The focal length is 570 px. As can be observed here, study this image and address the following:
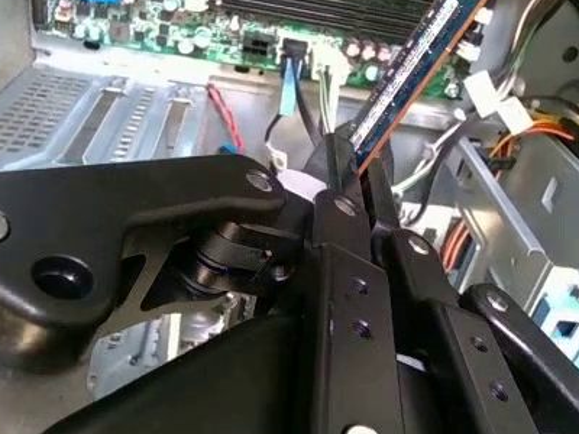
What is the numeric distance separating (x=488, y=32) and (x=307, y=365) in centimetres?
30.4

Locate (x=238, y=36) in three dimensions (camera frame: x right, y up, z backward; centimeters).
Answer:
(-2.8, 10.0, -31.6)

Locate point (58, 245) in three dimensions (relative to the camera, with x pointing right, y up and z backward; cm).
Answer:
(-2.8, -0.3, -7.2)

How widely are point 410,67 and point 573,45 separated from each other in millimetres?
256

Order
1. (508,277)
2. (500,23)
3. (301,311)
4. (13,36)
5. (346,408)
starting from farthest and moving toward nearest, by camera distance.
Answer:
(500,23)
(13,36)
(508,277)
(301,311)
(346,408)

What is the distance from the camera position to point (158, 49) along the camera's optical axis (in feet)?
1.048

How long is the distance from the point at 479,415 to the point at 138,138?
0.229m

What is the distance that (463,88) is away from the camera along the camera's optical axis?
337mm

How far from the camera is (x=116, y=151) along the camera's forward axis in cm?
25.9

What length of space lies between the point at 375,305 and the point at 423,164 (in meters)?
0.261

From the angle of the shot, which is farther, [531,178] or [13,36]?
[531,178]

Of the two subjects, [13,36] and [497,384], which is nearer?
[497,384]

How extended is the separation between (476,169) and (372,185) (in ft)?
0.582

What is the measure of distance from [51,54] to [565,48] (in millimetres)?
304

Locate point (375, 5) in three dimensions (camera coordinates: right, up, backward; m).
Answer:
(0.047, 0.116, -0.304)

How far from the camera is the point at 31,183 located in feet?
0.261

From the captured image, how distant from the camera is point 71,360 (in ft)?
0.227

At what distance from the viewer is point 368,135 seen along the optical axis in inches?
5.69

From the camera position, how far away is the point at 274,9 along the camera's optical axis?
304 mm

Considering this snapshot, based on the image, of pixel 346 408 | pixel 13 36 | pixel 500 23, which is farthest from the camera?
pixel 500 23

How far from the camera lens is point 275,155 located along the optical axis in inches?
13.68

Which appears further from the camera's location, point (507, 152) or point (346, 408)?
point (507, 152)

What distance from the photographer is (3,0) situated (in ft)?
0.909
